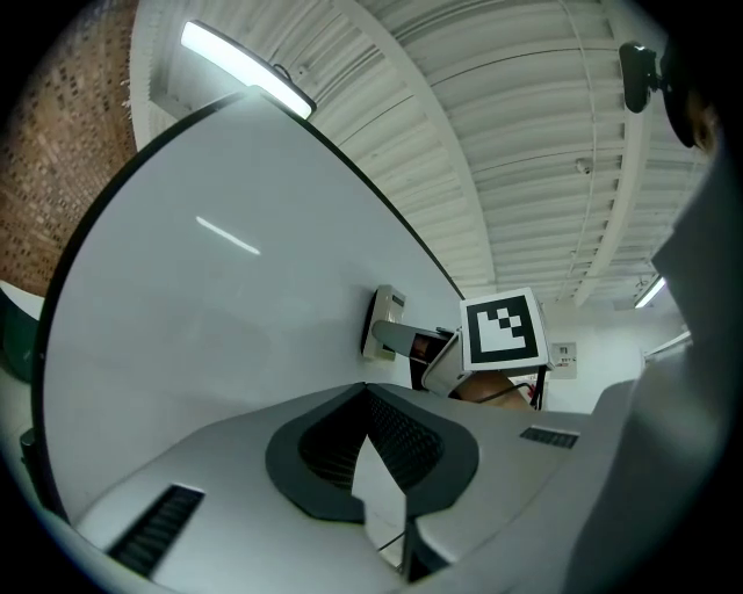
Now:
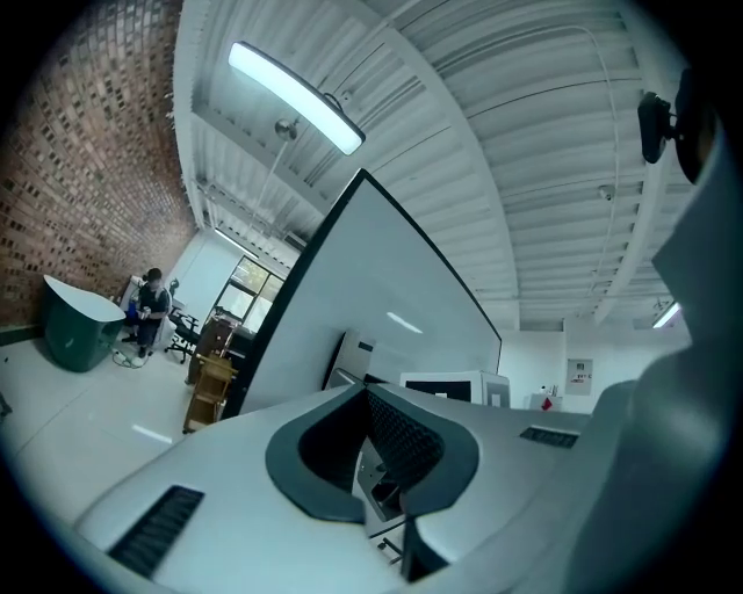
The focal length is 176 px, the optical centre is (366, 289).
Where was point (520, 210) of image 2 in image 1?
[493, 187]
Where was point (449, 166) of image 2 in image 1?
[414, 139]
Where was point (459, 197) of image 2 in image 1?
[426, 174]
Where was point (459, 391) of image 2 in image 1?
on the gripper
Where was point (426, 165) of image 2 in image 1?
[389, 139]
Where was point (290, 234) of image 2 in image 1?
hidden
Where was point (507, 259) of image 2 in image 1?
[482, 240]
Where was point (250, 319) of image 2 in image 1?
hidden
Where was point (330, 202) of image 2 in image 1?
hidden
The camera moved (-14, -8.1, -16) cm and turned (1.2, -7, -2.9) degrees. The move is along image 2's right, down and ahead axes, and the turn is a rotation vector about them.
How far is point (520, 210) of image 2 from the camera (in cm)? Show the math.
Match in image 1: (493, 187)
Lens distortion: too large to triangulate
Depth by eye ≈ 126.2 cm
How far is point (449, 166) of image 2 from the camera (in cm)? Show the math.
Match in image 1: (414, 139)
Lens distortion: too large to triangulate
Depth by eye ≈ 123.5 cm
